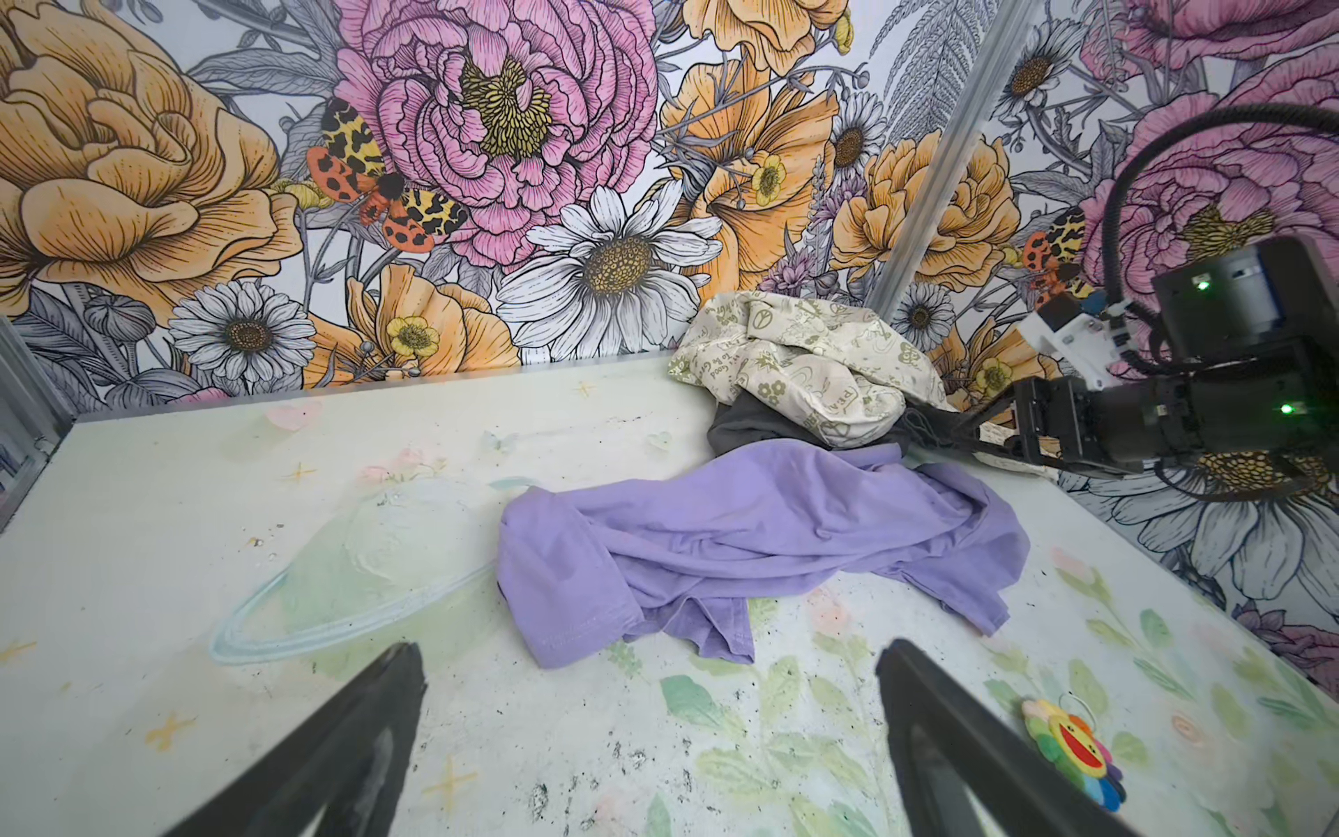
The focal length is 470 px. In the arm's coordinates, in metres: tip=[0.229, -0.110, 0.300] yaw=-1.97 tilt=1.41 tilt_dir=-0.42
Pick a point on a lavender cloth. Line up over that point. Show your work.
Lavender cloth: at (630, 559)
Where the gripper would land: below the picture
Offset right in the picture ≈ 0.022 m
Offset up in the picture ≈ 0.229 m
Picture right, in the arm's axes = (cos(yaw), sin(yaw)) = (cos(-1.97), sin(-1.97)) = (-0.389, -0.921)
Picture up, in the arm's axes = (-sin(yaw), cos(yaw)) = (0.921, -0.389)
Move = offset right × picture right + offset up × picture up = 0.022 × (-0.389, -0.921) + 0.229 × (0.921, -0.389) = (0.202, -0.109) m
New position = tip + move = (0.229, -0.110) + (0.202, -0.109) = (0.431, -0.219) m
Distance to move = √(0.202² + (-0.109)²) = 0.230 m
Already lined up (within 0.02 m)? 0.230 ≥ 0.02, so no
